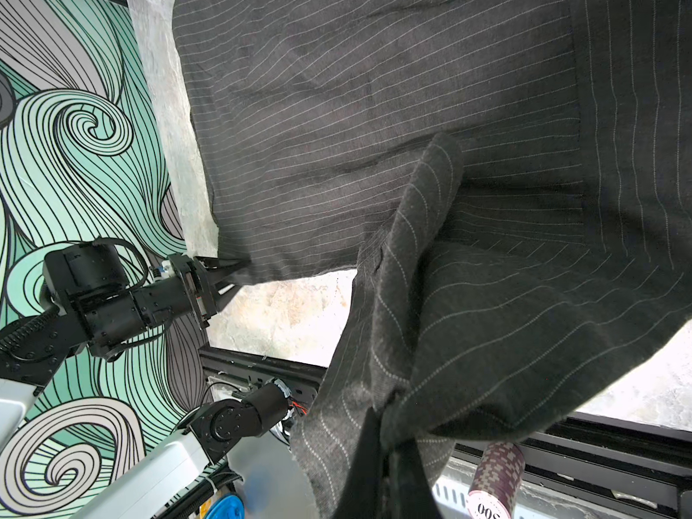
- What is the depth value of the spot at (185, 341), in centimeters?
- Close to 69.4 centimeters.
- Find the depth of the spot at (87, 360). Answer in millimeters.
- I'd say 592 millimeters.
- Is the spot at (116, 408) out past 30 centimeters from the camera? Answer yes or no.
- Yes.
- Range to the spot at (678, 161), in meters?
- It's about 0.171 meters away.
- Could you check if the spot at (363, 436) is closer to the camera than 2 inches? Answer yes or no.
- No.
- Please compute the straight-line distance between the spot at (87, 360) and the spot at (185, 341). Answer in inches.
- About 6.1 inches apart.
